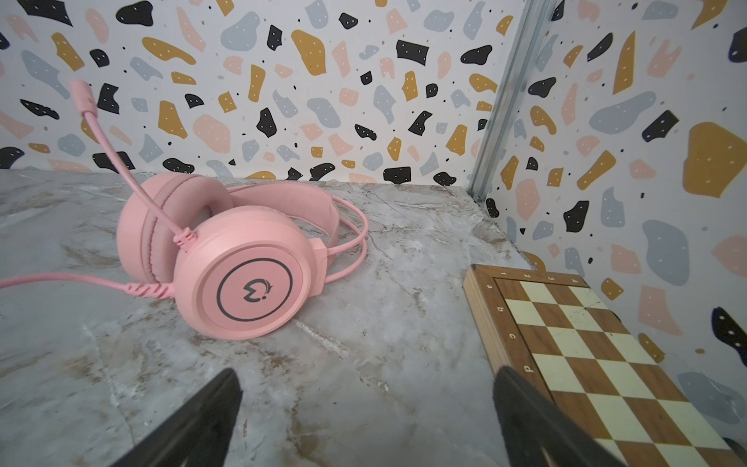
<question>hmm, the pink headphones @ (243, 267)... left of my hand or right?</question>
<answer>left</answer>
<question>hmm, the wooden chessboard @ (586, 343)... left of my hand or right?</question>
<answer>right</answer>
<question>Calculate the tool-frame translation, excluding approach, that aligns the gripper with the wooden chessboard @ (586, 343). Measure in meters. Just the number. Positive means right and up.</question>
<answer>0.181, -0.085</answer>
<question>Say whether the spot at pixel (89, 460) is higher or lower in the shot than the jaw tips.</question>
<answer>lower</answer>
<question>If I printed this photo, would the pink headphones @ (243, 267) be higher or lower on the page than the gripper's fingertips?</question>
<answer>higher</answer>
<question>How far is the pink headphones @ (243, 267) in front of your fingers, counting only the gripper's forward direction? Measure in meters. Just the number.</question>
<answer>0.090</answer>
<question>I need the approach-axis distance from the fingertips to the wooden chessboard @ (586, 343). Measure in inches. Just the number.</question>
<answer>3.5</answer>
